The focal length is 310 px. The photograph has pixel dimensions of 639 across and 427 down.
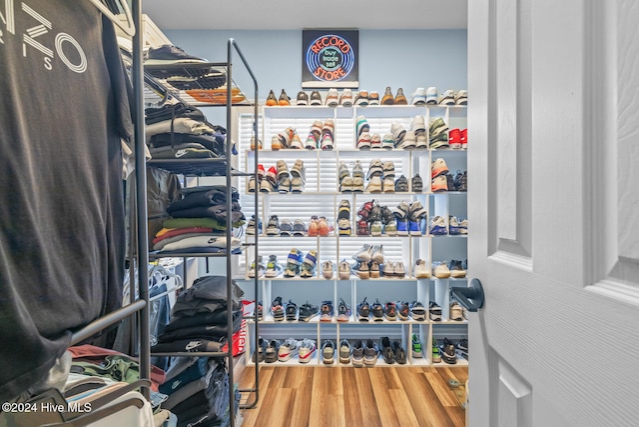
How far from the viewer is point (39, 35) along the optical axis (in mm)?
484

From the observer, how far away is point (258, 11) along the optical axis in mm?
2631

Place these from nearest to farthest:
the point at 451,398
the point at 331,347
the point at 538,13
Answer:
the point at 538,13, the point at 451,398, the point at 331,347

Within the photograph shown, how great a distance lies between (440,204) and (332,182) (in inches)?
38.9

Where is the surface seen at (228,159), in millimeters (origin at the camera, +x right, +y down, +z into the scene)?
(-431, -255, 1478)

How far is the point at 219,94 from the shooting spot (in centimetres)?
200

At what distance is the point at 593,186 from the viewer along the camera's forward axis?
37cm

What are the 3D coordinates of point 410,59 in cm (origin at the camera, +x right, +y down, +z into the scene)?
(85, -143, 290)

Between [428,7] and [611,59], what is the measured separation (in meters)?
2.76

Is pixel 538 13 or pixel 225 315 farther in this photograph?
pixel 225 315

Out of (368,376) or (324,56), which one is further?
(324,56)

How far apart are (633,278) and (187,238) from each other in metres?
1.60

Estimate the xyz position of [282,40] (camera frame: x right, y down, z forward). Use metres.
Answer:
(-0.35, -1.60, 2.90)

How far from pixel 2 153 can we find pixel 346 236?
2.26 m

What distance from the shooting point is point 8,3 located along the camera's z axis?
0.44 m

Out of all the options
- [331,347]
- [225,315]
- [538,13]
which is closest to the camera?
[538,13]

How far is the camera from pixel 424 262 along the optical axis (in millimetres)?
2592

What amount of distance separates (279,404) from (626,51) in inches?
86.0

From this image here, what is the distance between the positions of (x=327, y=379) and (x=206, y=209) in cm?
153

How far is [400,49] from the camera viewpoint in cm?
290

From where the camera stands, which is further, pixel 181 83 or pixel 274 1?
pixel 274 1

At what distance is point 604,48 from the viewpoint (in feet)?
1.15

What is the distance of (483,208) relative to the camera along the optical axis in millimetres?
635
